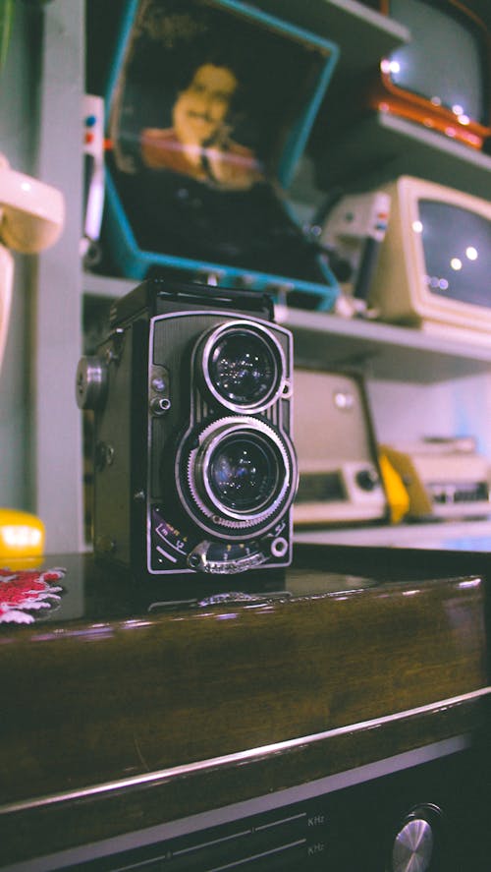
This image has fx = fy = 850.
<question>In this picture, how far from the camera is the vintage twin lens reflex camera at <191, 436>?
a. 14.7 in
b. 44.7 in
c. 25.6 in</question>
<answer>a</answer>
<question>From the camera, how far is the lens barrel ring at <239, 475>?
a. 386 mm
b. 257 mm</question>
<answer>a</answer>
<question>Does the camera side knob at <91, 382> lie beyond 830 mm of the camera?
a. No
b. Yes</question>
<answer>a</answer>
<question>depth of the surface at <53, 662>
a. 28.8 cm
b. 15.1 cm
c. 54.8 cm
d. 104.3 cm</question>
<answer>a</answer>
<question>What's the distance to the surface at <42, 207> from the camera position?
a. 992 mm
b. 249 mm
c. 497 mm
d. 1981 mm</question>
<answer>c</answer>
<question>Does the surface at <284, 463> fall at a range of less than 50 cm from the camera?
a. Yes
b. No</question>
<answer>a</answer>
